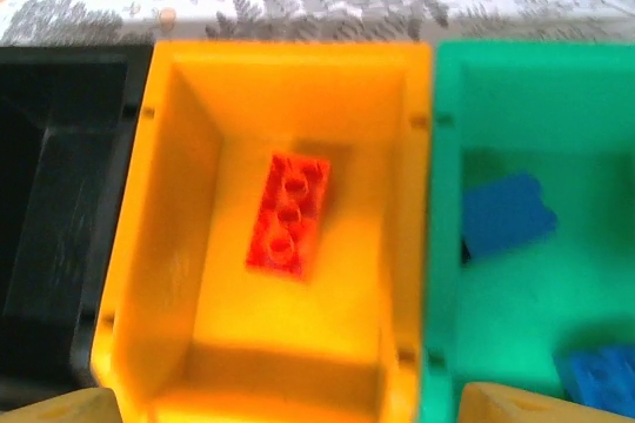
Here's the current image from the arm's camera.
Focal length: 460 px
The orange-yellow rectangular plastic bin at (175, 244) is fixed in place; which horizontal direction should the red-orange studded plastic brick at (288, 212) be shifted to reach it? -> Left.
What should the robot do to move the black plastic bin at (22, 186) to where the orange-yellow rectangular plastic bin at (175, 244) is? Give the distances along the camera's left/right, up/down and forward/back. Roughly is fine. -> Right 0.11m / down 0.03m / back 0.06m.
Which lateral direction should the end effector move to line up with the green plastic bin at (440, 244)? -> Right.
Is 0.08m of forward travel too little to carry the fingertips to the point where they line up with the red-orange studded plastic brick at (288, 212)? Return a boolean. -> True
camera-relative depth of the green plastic bin at (440, 244) versus the black plastic bin at (22, 186): farther or closer? -> Closer.
